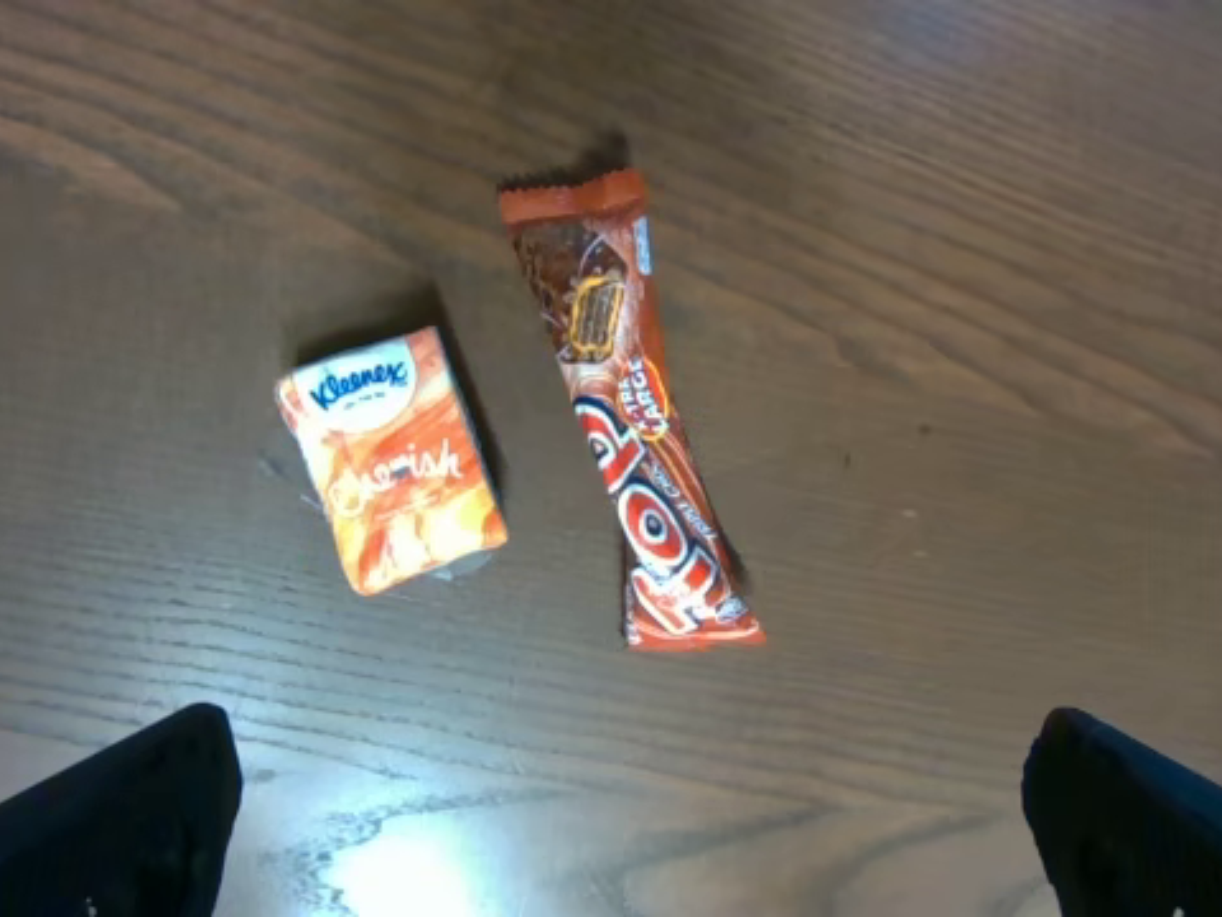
[request] vertically in the picture, does the small orange tissue pack go down or up to reach the long orange-brown snack bar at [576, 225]?
[reply] Up
[request] The long orange-brown snack bar doesn't move. Which way, right or left, does the small orange tissue pack need to travel in the image to reach it?
[reply] Right
[request] In this gripper camera view, is the small orange tissue pack narrow enough to fit between fingers that open to 0.88 inches? (yes/no)
[reply] No
